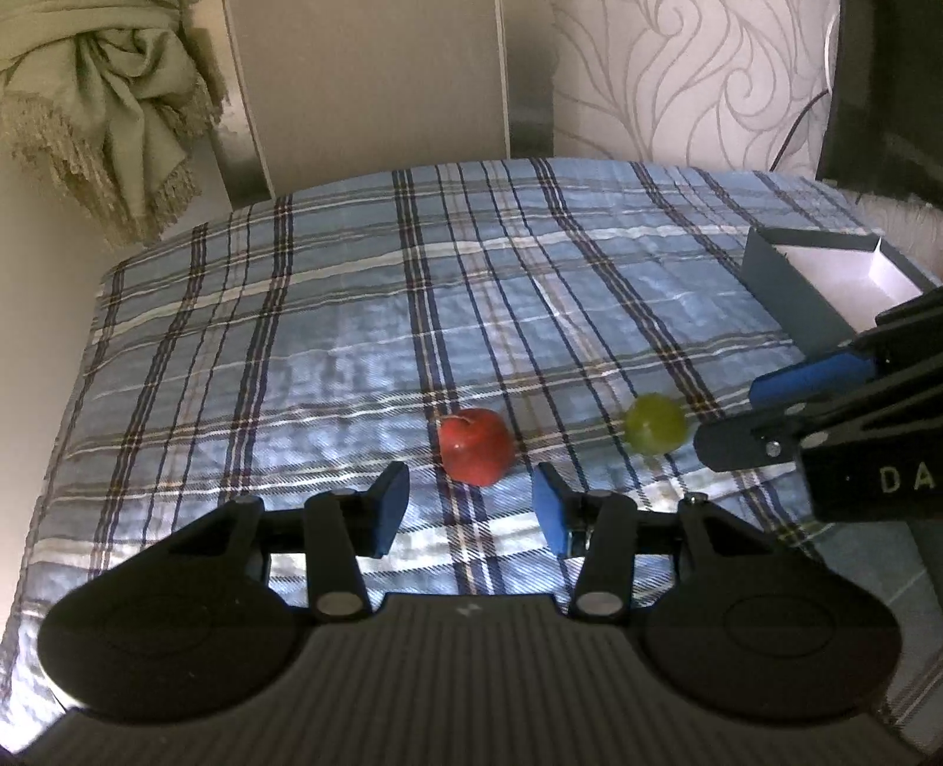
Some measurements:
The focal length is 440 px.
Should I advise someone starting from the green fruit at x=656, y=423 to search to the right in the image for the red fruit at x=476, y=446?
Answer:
no
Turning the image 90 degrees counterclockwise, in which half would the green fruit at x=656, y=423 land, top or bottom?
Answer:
top
